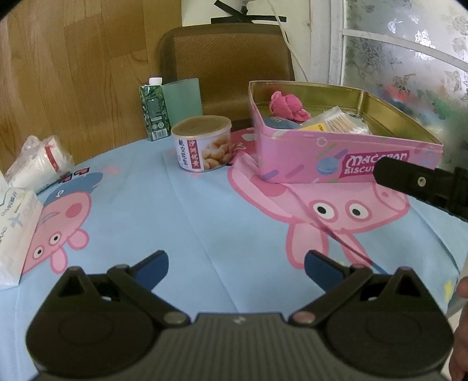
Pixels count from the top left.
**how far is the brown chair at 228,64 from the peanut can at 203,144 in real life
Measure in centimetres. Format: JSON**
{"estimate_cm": 31.7}

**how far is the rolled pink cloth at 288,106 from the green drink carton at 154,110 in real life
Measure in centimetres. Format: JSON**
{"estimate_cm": 26.6}

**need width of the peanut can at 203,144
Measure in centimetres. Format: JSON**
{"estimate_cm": 7.6}

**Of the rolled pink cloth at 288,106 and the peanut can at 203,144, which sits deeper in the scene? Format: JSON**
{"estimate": "rolled pink cloth"}

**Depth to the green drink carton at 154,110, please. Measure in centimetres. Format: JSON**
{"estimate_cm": 38.9}

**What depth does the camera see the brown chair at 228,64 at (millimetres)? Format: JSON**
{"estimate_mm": 453}

